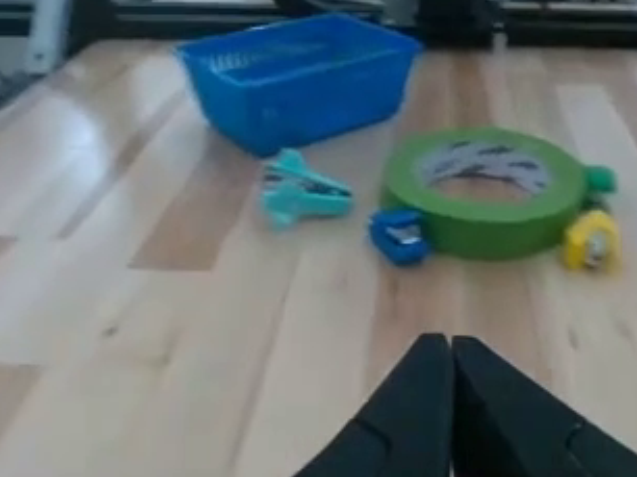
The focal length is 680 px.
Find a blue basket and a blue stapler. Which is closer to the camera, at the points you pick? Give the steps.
Blue basket: at (298, 80), depth ≈ 44.2 cm
Blue stapler: at (298, 194), depth ≈ 38.9 cm
Compare the depths: 38.9 < 44.2
Closer: blue stapler
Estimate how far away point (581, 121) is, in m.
0.521
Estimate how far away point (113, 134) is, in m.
0.500
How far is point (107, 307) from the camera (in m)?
0.331
